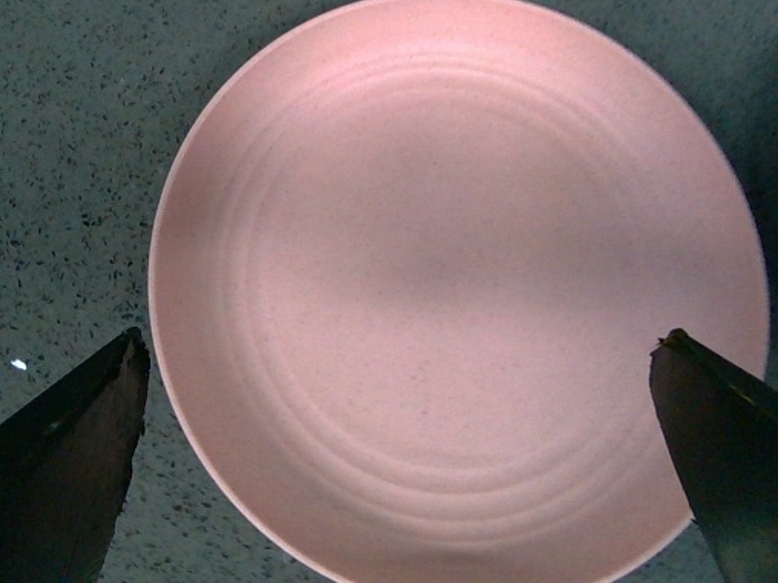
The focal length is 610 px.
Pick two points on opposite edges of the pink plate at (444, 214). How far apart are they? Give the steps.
Actual span ~ 22.5 cm
Opposite edges: (149, 286), (764, 286)
Span in pixels = 764 - 149 = 615 px
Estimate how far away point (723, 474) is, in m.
0.084
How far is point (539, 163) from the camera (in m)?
0.258
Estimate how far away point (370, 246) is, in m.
0.244
